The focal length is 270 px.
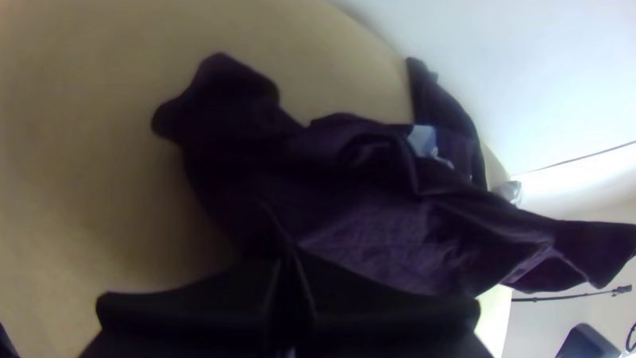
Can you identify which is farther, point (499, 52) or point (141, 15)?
point (499, 52)

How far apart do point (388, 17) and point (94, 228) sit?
0.56 meters

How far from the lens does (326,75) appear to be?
0.965 feet

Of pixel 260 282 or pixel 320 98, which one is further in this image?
pixel 320 98

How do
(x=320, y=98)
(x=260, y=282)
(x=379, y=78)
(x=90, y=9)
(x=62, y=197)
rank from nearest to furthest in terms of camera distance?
(x=260, y=282)
(x=62, y=197)
(x=90, y=9)
(x=320, y=98)
(x=379, y=78)

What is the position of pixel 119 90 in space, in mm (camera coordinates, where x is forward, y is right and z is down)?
(159, -148, -69)

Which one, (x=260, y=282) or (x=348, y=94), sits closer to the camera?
(x=260, y=282)

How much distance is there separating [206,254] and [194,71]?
0.15 meters

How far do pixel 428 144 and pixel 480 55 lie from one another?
1.136 ft

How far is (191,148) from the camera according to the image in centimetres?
18.1

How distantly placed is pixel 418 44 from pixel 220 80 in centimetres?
48.1

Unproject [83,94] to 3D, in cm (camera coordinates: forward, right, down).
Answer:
(14.0, -17.1, -6.5)

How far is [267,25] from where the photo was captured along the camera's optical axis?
0.26m

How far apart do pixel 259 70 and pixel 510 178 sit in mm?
876

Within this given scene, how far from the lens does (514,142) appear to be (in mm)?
771

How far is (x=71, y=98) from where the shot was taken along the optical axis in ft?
0.44

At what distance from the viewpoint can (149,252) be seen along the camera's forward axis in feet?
0.51

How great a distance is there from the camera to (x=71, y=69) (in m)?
0.13

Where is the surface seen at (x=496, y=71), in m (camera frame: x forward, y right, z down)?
(0.517, 0.435, -0.256)

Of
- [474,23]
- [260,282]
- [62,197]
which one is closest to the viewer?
[260,282]

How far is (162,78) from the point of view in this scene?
0.599ft

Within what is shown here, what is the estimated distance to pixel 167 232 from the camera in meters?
0.17

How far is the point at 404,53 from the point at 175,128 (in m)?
0.53
